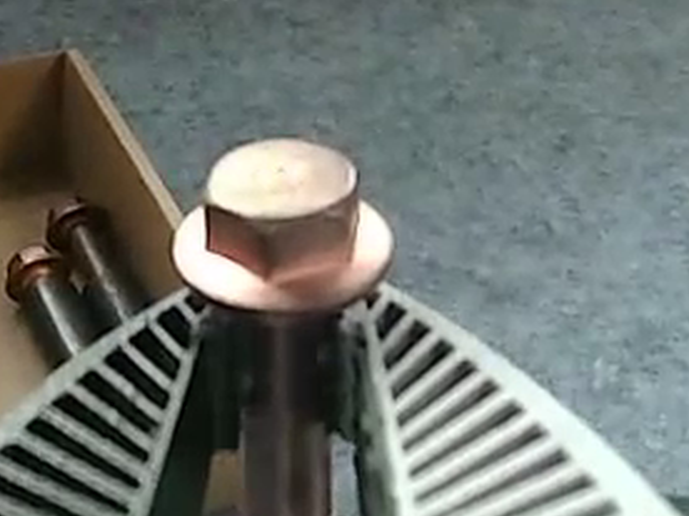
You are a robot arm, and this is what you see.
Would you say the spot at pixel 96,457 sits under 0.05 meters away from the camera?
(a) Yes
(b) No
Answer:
b
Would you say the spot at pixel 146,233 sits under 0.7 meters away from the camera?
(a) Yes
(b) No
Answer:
a
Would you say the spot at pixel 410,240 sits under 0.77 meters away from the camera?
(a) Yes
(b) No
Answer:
a
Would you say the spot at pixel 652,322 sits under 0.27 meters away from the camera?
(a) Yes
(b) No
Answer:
b
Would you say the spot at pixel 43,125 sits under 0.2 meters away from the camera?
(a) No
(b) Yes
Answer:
a
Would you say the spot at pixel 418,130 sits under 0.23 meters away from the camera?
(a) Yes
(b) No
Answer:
b
